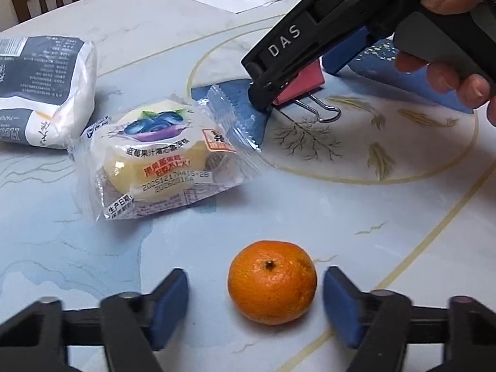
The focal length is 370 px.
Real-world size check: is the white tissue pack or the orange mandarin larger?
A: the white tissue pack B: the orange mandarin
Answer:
A
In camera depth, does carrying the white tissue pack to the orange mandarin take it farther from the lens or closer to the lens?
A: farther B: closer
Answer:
B
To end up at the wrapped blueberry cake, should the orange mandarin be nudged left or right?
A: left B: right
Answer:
A
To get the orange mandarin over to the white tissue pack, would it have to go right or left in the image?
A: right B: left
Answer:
B
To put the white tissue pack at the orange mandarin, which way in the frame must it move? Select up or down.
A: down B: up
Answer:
A
